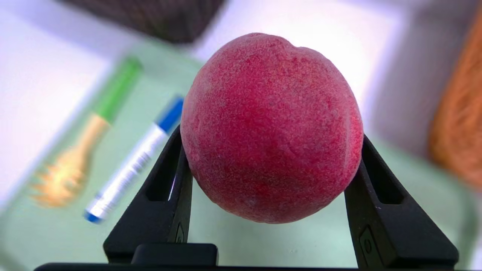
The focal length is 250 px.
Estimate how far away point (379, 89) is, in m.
0.262
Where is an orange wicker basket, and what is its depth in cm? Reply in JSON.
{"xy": [456, 134], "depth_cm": 14.9}
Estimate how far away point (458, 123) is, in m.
0.151
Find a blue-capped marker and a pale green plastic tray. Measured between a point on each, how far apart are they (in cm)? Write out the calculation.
Blue-capped marker: at (102, 204), depth ≈ 22.8 cm
Pale green plastic tray: at (47, 235), depth ≈ 23.8 cm
Difference in the image plane ≈ 6.9 cm
Depth difference = 23.8 − 22.8 = 1.0 cm
Straight-line distance = √(difference in the image plane² + depth difference²) = √(6.9² + 1.0²) = 7.0 cm
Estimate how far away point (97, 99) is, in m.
0.277
